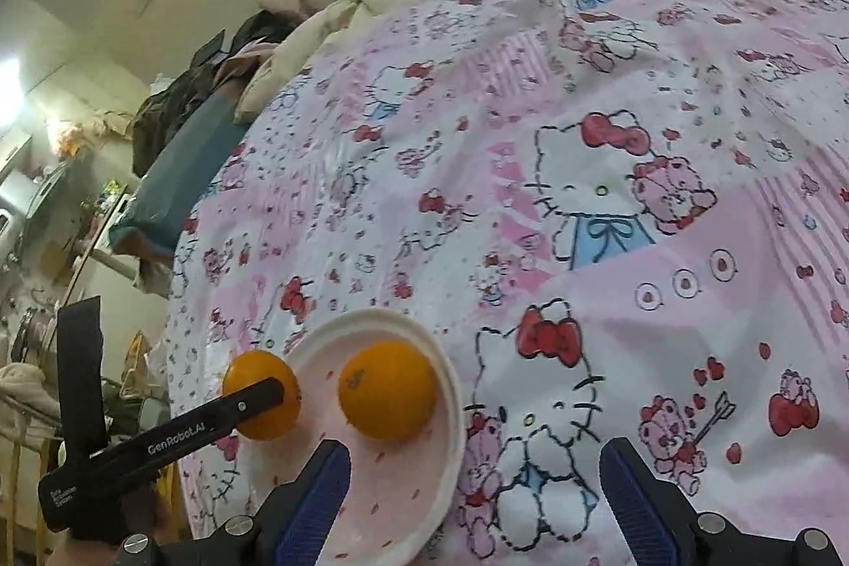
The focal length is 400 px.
what move in the camera's directions, left/right, up/down and forward/back, gets the large orange at <388, 384> to where the plate at <402, 483> is? Report lengths in millimetres. Count right and up and forward as positive. Answer in JSON.
Answer:
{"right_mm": 2, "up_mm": -68, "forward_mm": 21}
Looking at the gripper camera image, is the large orange at <388, 384> wider than 24 mm? Answer in JSON.
Answer:
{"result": true}
